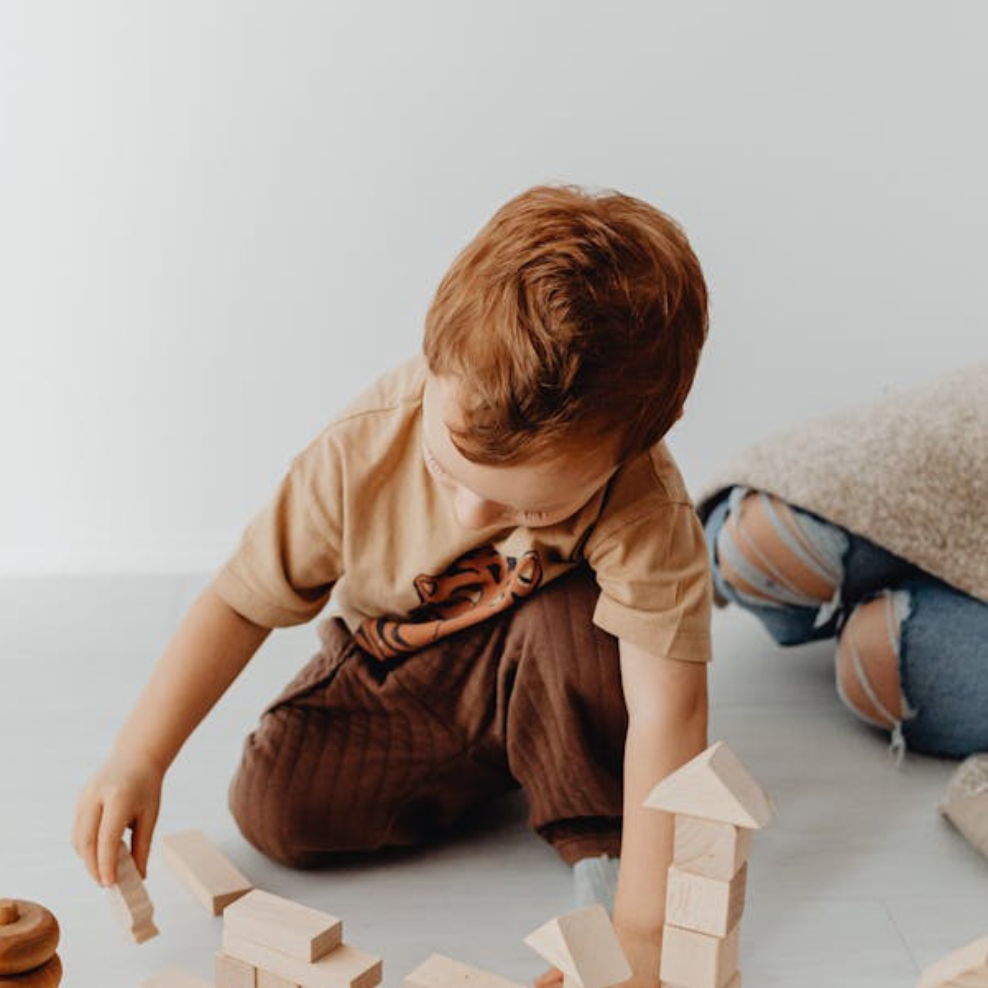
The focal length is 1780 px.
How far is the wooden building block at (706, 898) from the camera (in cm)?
71.5
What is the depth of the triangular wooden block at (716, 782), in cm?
70.1
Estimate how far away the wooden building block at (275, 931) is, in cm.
86.2
